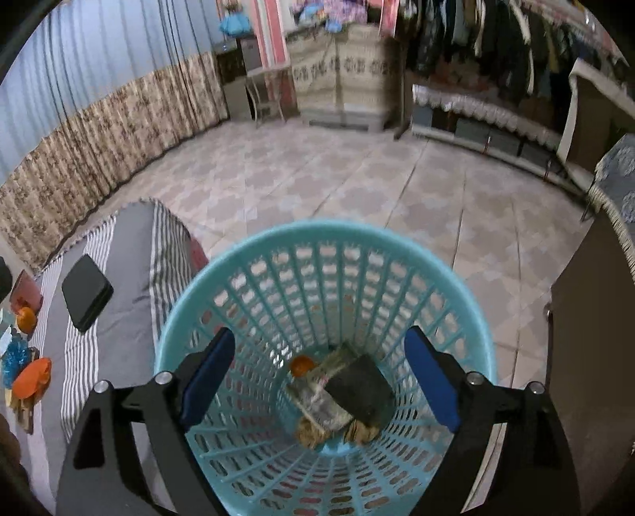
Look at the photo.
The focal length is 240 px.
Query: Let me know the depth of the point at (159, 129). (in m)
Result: 1.887 meters
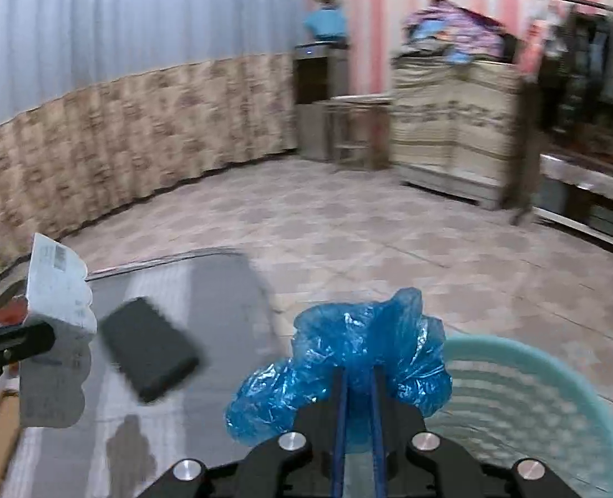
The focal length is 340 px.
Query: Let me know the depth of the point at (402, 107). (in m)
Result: 1.949 meters
